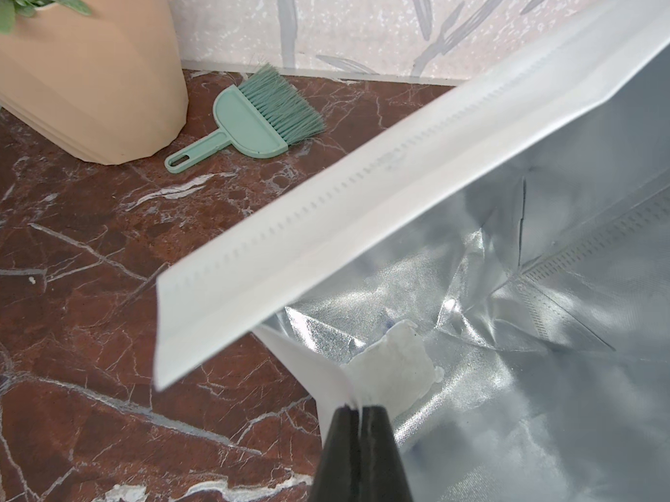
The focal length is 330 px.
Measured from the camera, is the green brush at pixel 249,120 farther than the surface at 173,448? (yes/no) yes
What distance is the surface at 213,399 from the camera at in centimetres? about 32.1 centimetres
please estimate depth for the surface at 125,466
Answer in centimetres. about 30.0 centimetres
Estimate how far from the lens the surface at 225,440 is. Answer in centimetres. about 31.0 centimetres
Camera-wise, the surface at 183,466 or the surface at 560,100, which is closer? the surface at 560,100
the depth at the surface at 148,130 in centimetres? about 37.8 centimetres
